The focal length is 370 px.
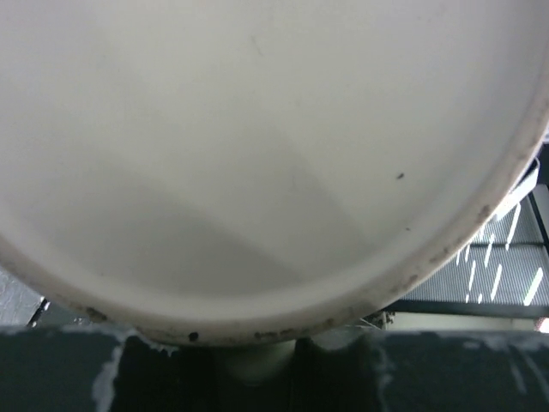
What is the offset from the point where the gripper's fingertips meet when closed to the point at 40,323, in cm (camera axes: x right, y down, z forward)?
(-20.0, 8.5, 17.0)

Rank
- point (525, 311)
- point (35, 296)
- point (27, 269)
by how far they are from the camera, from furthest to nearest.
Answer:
point (525, 311)
point (35, 296)
point (27, 269)

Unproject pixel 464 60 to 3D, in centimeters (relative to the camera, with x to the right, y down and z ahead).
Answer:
(3.5, -2.7, 6.9)

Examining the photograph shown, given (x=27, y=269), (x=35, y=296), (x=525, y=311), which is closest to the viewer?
(x=27, y=269)

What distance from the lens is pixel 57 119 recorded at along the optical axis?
0.222 feet

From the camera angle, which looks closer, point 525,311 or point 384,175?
point 384,175

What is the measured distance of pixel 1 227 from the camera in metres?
0.063

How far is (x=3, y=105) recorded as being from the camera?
6.6 cm

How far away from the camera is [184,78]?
6.9cm

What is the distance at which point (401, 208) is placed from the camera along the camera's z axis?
67 mm

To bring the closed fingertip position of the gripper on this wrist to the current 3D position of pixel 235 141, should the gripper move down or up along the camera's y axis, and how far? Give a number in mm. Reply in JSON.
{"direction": "up", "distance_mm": 31}

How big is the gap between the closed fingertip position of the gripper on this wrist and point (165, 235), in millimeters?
85

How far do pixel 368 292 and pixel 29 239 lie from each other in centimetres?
6.0

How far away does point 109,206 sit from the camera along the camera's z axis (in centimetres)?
6.7

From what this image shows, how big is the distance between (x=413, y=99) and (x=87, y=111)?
61mm

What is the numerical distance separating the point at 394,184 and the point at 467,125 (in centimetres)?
1.7

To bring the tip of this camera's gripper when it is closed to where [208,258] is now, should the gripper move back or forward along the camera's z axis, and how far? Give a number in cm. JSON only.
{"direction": "back", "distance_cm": 8.3}

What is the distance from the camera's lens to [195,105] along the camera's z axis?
2.70 inches

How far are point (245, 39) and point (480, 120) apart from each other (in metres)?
0.045

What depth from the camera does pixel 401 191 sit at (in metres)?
0.068

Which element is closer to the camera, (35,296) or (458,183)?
(458,183)

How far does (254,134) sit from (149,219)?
25 millimetres

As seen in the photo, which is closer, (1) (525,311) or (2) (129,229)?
(2) (129,229)

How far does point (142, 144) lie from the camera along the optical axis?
0.224 ft

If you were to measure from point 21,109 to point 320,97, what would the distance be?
5.6cm

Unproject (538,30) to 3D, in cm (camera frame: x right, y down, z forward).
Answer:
(4.7, -3.1, 6.7)

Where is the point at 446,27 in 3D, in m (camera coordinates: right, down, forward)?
(0.032, -0.033, 0.069)
